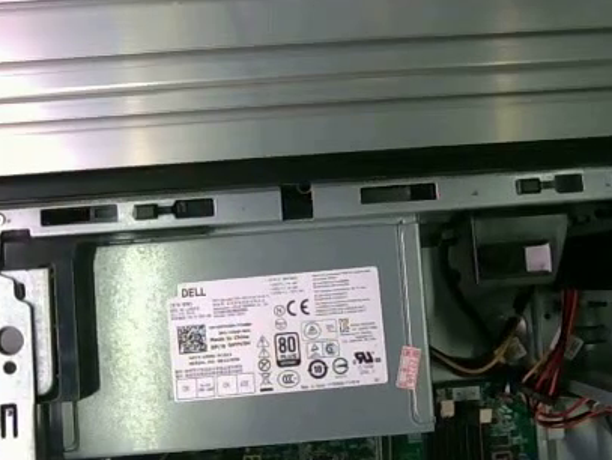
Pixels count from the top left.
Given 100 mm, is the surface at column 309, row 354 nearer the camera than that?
nope
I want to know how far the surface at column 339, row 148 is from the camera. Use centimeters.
38.3 cm
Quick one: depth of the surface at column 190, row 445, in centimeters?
21.0 cm
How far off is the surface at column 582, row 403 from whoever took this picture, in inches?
13.4 in
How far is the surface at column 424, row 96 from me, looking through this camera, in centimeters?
38.8 cm
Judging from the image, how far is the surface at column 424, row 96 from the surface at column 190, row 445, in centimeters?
26.9 cm
